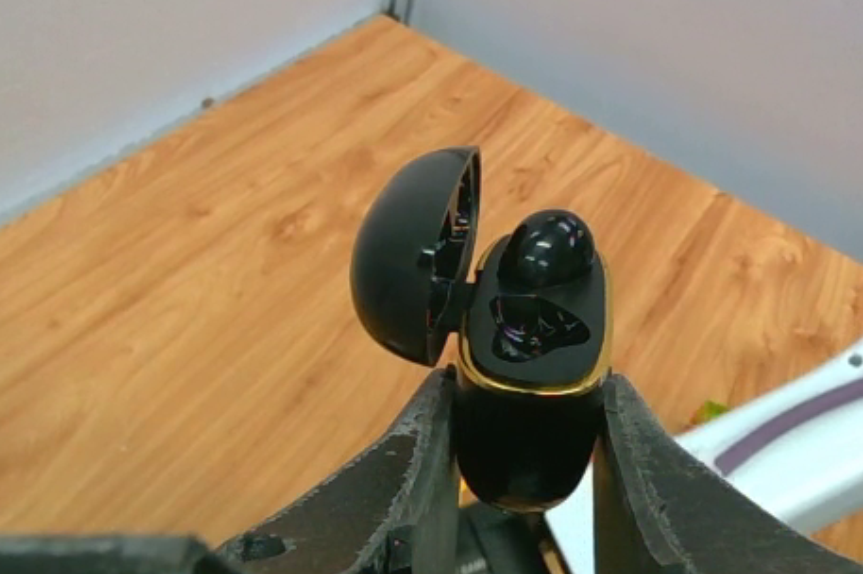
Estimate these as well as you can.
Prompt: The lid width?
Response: About 1.7 cm

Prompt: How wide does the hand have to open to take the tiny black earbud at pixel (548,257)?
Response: About 1.3 cm

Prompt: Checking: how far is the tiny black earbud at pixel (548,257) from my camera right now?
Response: About 11.7 cm

